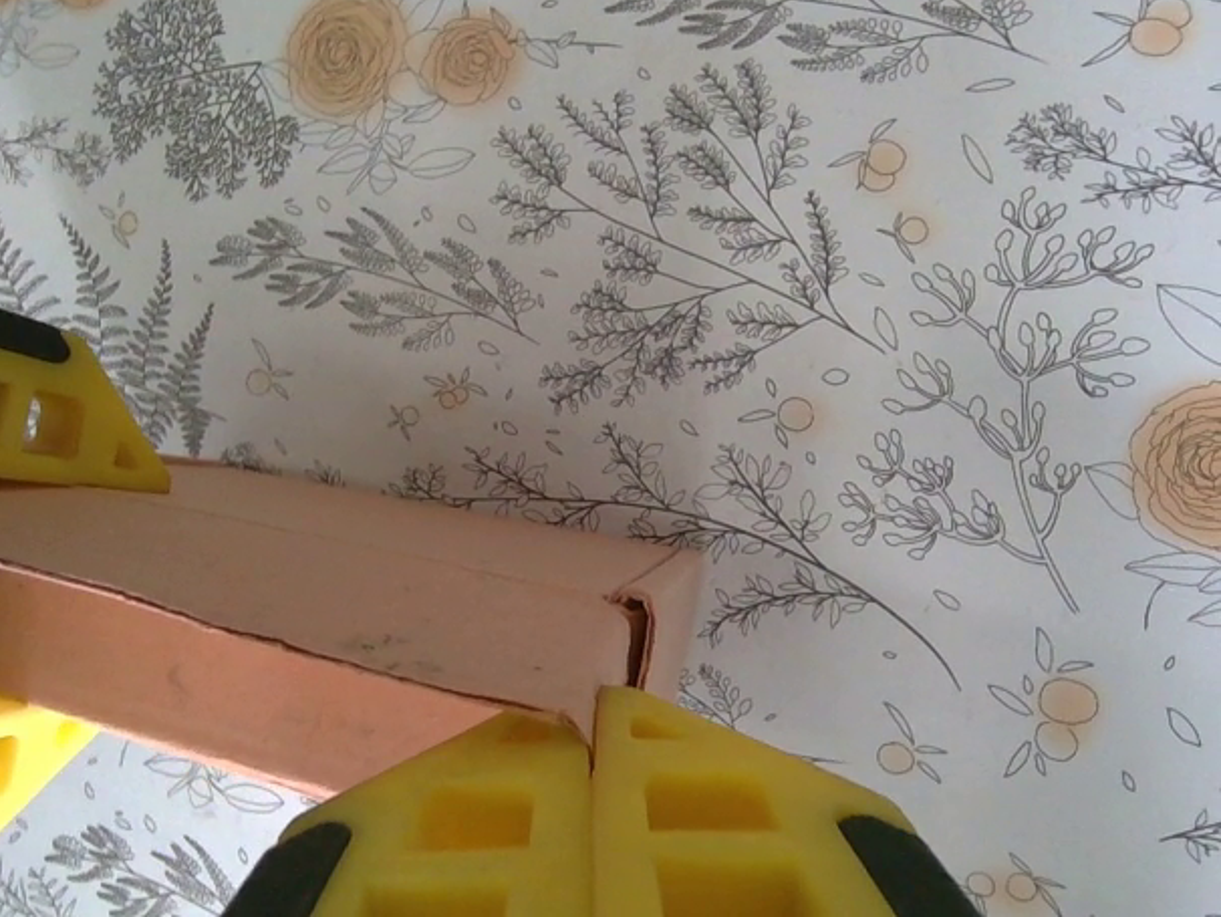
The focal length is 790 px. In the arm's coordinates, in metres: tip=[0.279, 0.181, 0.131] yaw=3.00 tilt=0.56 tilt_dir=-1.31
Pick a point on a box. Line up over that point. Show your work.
Box: at (295, 615)
Spot straight below the gripper: (692, 602)
Offset right in the picture ≈ -0.038 m
Offset up in the picture ≈ 0.014 m
Picture right, in the arm's axes = (cos(yaw), sin(yaw)) = (cos(3.00), sin(3.00)) = (-0.990, 0.141)
Picture up, in the arm's axes = (-sin(yaw), cos(yaw)) = (-0.141, -0.990)
Move = offset right × picture right + offset up × picture up = -0.038 × (-0.990, 0.141) + 0.014 × (-0.141, -0.990) = (0.036, -0.019) m
Goal = tip + move = (0.279, 0.181) + (0.036, -0.019) = (0.315, 0.162) m
Length of the move = √(0.036² + (-0.019)²) = 0.041 m
Already lined up (within 0.02 m)? 0.041 ≥ 0.02, so no
